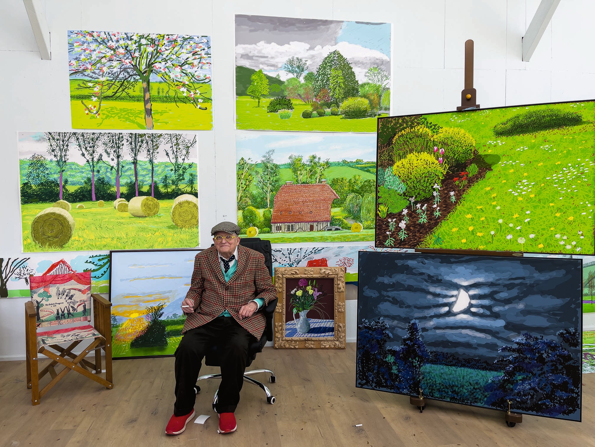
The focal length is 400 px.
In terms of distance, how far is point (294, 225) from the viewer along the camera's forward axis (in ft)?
12.7

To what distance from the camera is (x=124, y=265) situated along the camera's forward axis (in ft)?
11.8

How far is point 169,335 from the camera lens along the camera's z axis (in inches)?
142

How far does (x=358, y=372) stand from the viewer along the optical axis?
106 inches

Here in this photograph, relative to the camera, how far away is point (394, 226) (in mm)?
2662

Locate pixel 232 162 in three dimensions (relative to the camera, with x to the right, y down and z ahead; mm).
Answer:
(-618, -576, 3748)

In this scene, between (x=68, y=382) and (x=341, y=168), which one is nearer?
(x=68, y=382)

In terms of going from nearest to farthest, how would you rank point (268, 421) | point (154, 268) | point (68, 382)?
point (268, 421)
point (68, 382)
point (154, 268)

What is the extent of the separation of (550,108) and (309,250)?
2.29m

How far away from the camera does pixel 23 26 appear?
134 inches

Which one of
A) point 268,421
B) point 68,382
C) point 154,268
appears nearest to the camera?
point 268,421

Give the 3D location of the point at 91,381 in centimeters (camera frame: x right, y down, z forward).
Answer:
(-160, 123, 308)

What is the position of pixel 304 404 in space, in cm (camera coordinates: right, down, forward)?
(5, 123, 271)

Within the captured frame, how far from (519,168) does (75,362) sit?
3180mm

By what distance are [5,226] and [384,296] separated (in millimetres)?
3286

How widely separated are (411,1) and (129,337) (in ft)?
13.5

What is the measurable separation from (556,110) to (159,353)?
11.6ft

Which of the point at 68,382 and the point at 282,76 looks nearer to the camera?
the point at 68,382

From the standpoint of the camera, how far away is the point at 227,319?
8.94ft

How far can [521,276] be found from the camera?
92.0 inches

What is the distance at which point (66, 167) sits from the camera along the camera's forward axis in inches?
139

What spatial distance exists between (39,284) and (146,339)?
1.00 m
